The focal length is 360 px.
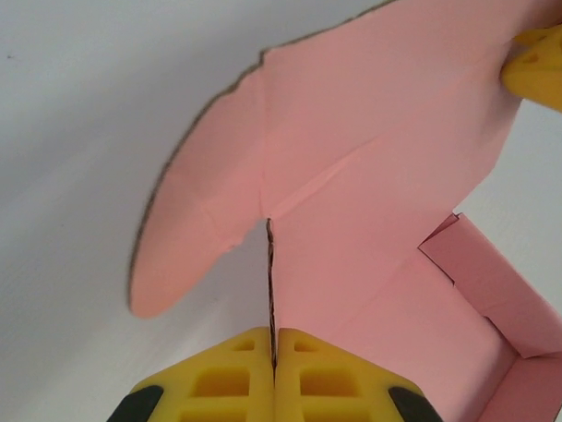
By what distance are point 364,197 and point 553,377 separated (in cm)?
15.5

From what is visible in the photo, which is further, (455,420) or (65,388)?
(455,420)

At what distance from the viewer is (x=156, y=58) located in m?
0.265

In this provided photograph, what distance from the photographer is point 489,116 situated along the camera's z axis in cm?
18.6

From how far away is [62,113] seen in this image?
0.233m

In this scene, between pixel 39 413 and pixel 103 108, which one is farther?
pixel 103 108

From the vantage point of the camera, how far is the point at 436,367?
0.732 feet

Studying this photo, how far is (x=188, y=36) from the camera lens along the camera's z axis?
0.279m

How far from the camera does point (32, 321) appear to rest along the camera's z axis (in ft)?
0.623

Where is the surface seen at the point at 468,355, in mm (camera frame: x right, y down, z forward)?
(119, 92, 230)

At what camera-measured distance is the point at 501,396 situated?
21.8 cm

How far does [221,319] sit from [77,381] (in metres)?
0.081

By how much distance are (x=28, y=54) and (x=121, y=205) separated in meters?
0.127

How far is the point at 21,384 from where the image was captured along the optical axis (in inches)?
7.07

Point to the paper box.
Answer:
(371, 167)

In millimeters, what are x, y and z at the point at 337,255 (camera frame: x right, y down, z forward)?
(29, 23, 190)

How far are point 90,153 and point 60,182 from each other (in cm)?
2.6

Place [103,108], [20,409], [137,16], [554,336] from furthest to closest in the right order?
[137,16] > [103,108] > [554,336] > [20,409]
